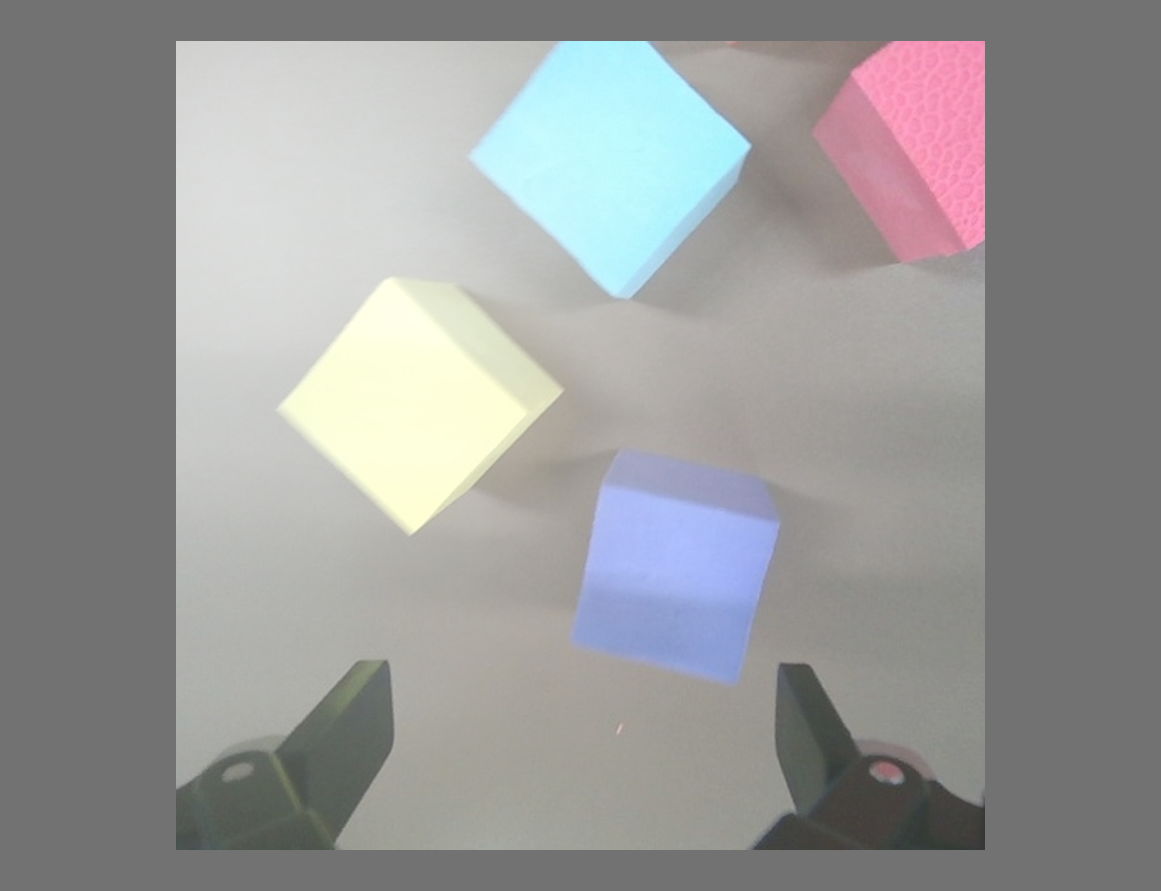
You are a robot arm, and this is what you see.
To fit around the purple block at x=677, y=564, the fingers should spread 2.3 inches.
